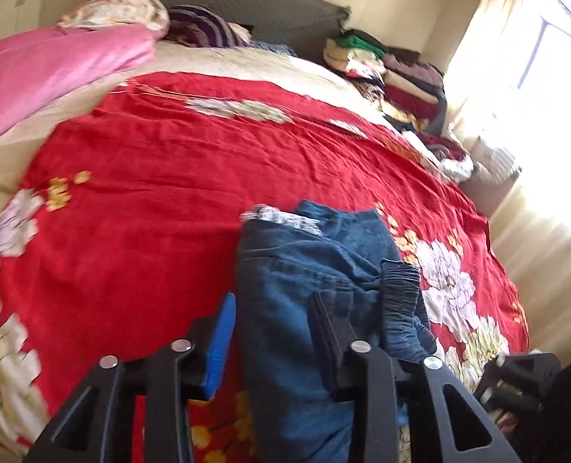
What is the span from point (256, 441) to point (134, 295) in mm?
130

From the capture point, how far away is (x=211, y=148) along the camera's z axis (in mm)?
291

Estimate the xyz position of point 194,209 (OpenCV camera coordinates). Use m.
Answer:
(-0.087, -0.022, 0.226)

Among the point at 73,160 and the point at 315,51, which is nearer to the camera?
the point at 73,160

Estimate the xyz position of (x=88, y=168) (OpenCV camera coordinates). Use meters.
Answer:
(-0.219, -0.073, 0.206)

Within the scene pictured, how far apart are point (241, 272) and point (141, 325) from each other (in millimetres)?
81

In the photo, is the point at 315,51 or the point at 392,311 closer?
the point at 392,311

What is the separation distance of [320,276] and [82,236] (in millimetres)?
201

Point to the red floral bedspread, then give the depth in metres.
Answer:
[161,198], 0.220 metres

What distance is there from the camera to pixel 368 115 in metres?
0.793

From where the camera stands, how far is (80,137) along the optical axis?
20.9 centimetres

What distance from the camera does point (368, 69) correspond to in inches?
53.97

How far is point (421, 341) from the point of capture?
0.524 ft

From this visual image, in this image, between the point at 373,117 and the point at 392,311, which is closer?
the point at 392,311

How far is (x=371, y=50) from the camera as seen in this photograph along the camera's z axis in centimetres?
134.7

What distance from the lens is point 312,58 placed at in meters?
1.656

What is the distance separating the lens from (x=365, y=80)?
139.7cm

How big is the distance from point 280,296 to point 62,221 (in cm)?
20.9
